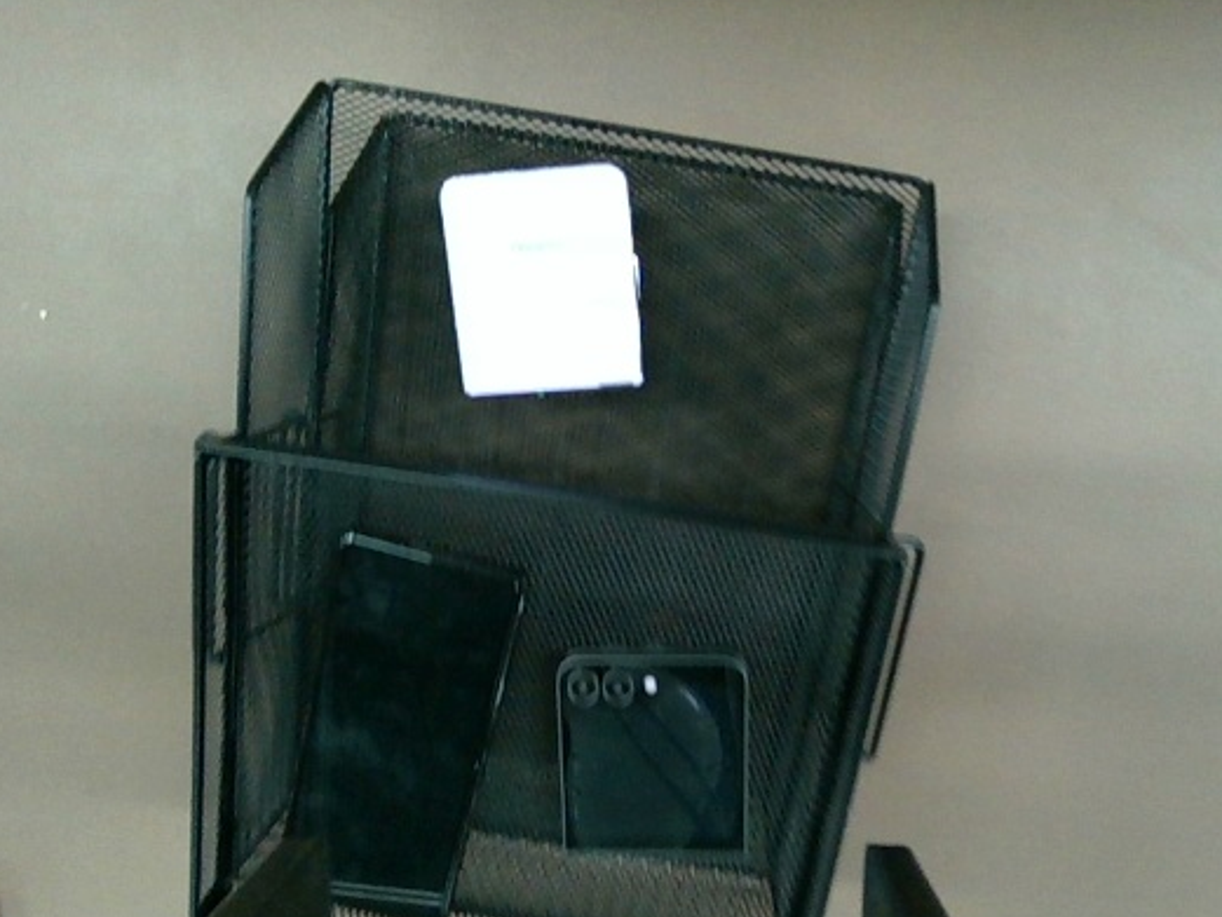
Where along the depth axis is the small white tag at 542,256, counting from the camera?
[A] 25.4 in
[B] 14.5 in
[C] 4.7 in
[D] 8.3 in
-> [B]
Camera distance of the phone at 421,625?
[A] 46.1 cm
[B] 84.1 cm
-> [A]
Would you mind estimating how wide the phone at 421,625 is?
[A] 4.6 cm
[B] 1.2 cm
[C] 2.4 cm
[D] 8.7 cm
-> [D]
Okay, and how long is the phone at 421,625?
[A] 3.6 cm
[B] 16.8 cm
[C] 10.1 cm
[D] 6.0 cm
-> [B]
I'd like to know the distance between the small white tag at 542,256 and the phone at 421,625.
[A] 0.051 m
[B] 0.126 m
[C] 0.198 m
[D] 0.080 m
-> [C]
